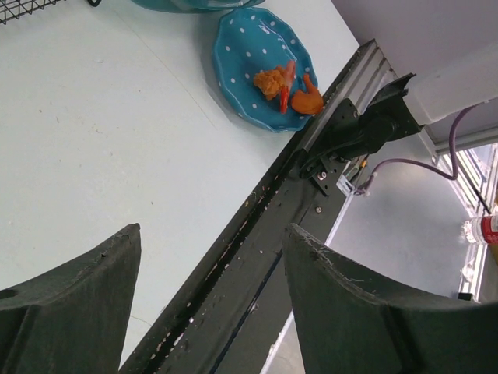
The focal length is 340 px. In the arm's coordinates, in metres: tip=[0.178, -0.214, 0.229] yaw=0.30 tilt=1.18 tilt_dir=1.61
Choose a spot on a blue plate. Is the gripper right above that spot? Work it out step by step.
Blue plate: pixel (257, 46)
Where the gripper would land: (96, 252)
Gap right in the image ≈ 0.210 m
Gap up in the image ≈ 0.311 m
Image right, in the arm's axes = (cos(yaw), sin(yaw)) = (cos(0.30), sin(0.30)) = (0.955, 0.296)
Image up, in the arm's axes = (-sin(yaw), cos(yaw)) = (-0.296, 0.955)
Move = gap right × image right + gap up × image up = 0.210 × (0.955, 0.296) + 0.311 × (-0.296, 0.955) = (0.108, 0.359) m
New position = tip + move = (0.178, -0.214) + (0.108, 0.359) = (0.286, 0.145) m
Distance to move = √(0.108² + 0.359²) = 0.375 m
Lined up (within 0.02 m)? 0.375 ≥ 0.02, so no
